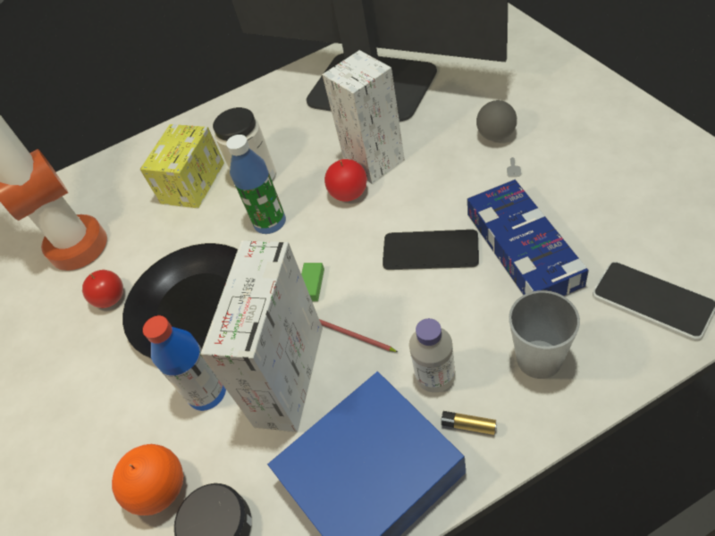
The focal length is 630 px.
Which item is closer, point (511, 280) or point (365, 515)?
point (365, 515)

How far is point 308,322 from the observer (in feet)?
2.750

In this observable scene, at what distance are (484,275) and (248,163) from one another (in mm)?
379

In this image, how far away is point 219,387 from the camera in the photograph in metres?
0.845

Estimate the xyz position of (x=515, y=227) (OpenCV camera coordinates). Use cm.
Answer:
(22.5, -5.8, 90.4)

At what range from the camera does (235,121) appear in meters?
1.017

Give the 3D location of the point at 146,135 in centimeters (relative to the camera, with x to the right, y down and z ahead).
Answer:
(-41.6, -26.1, 124.7)

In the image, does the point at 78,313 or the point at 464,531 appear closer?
the point at 78,313

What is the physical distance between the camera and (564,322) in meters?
0.774

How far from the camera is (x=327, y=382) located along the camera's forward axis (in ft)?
2.783

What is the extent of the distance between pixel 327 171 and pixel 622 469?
3.798 ft

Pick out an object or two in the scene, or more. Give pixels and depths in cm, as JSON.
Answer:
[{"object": "battery", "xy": [468, 422], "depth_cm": 76.3}, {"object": "box", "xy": [182, 165], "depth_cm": 103.6}, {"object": "monitor", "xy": [386, 30], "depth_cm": 109.7}]

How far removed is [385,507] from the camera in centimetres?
68.3

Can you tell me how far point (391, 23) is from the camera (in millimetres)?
1081

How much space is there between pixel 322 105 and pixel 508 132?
36.2 cm

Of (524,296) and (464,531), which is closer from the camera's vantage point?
(524,296)

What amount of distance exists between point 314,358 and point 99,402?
311mm

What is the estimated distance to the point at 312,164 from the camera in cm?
111.4
